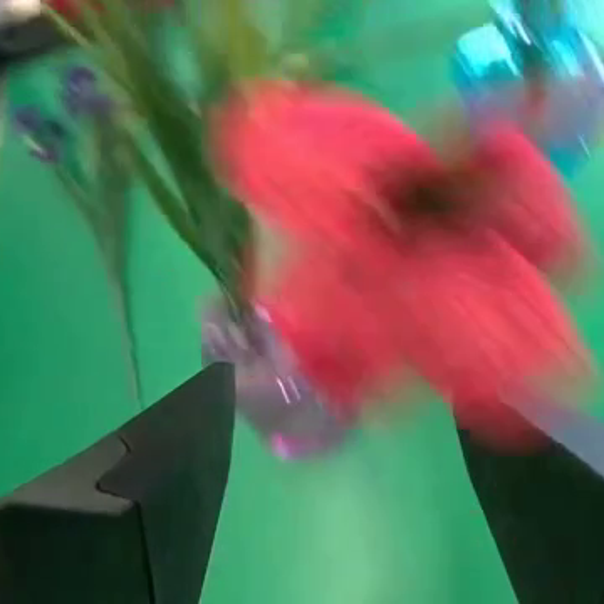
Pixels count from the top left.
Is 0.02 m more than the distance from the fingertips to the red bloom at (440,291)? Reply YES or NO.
NO

